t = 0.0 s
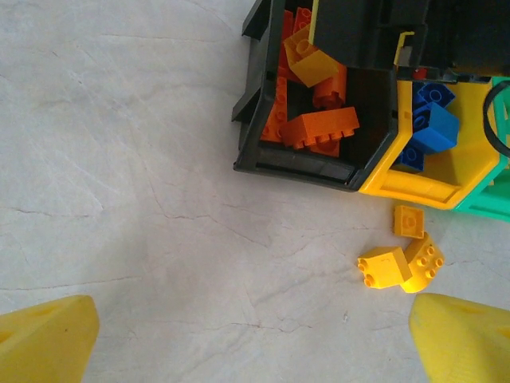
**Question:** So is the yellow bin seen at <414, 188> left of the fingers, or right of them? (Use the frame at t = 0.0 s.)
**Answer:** right

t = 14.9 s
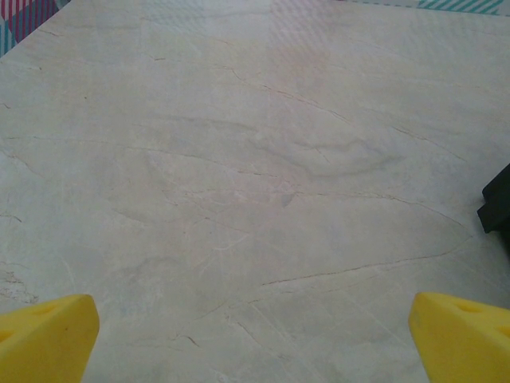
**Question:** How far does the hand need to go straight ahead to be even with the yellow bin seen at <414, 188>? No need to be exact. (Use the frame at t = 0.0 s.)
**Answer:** I'd say 202 mm.

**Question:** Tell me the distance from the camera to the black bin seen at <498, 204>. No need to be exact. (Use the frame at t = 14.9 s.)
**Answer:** It's 163 mm away.

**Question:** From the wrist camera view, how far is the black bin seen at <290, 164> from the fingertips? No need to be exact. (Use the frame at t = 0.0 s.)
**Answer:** It's 181 mm.

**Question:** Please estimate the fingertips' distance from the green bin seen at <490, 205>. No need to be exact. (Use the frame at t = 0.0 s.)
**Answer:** About 361 mm.

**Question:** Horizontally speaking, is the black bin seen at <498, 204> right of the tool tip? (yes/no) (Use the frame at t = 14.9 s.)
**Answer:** Yes.

